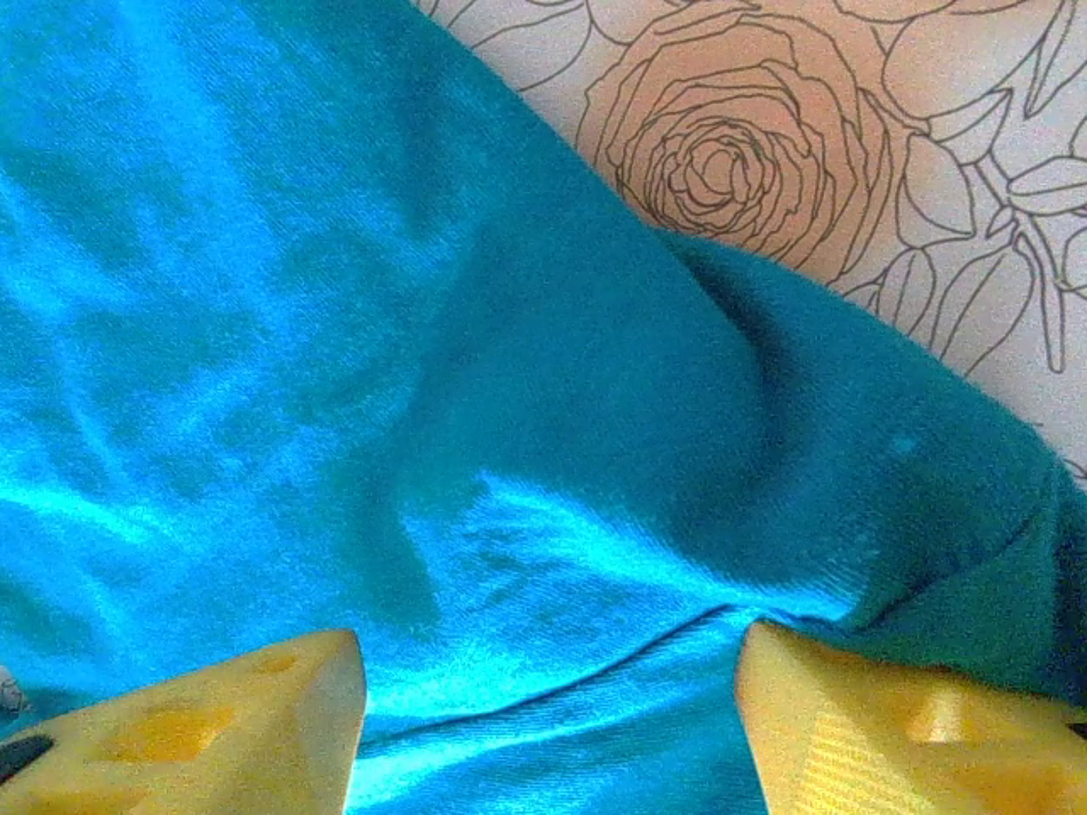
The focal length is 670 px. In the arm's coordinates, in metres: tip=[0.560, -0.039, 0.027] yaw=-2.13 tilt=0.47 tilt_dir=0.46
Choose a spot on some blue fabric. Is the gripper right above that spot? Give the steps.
Blue fabric: pixel (352, 364)
Spot straight below the gripper: (561, 653)
Error right in the image ≈ -0.034 m
Error up in the image ≈ 0.040 m
Image right, in the arm's axes = (cos(yaw), sin(yaw)) = (cos(-2.13), sin(-2.13)) = (-0.531, -0.848)
Image up, in the arm's axes = (-sin(yaw), cos(yaw)) = (0.848, -0.531)
Move = error right × image right + error up × image up = -0.034 × (-0.531, -0.848) + 0.040 × (0.848, -0.531) = (0.052, 0.008) m
Target = tip + move = (0.560, -0.039) + (0.052, 0.008) = (0.612, -0.031) m
Distance to move = √(0.052² + 0.008²) = 0.053 m
Lined up (within 0.02 m)? 0.053 ≥ 0.02, so no
